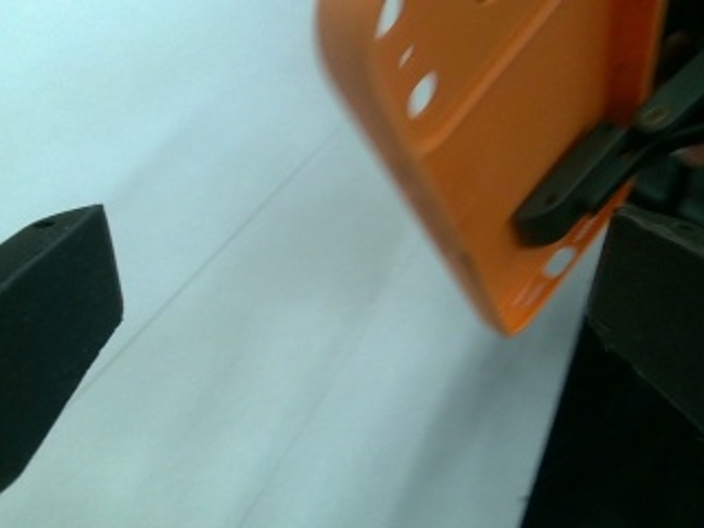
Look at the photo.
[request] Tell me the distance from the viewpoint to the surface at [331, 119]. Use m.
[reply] 0.344 metres
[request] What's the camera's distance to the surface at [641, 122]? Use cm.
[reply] 14.0 centimetres
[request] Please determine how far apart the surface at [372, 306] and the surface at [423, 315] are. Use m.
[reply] 0.030 metres
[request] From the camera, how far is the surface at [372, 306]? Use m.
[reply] 0.271 metres
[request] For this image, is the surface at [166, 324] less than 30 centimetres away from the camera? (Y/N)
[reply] Y
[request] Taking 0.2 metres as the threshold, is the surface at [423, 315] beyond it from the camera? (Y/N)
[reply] Y
